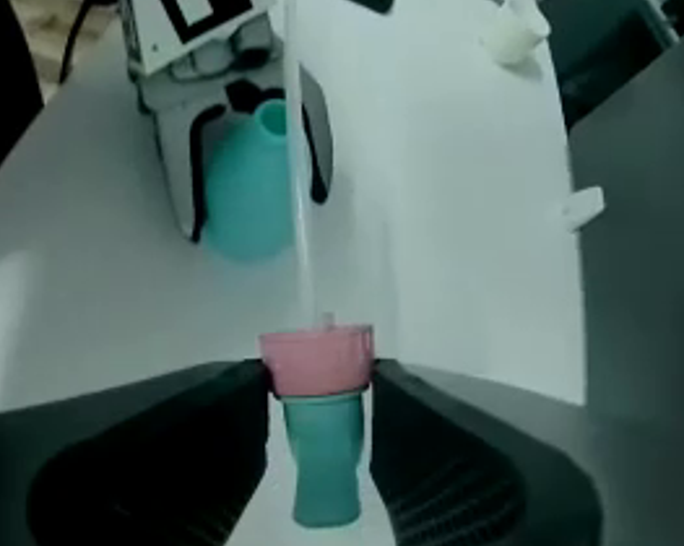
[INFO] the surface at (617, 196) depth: 395mm
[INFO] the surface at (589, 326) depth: 406mm
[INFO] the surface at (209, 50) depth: 205mm
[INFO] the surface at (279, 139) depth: 194mm
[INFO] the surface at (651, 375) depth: 317mm
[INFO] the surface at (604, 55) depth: 1493mm
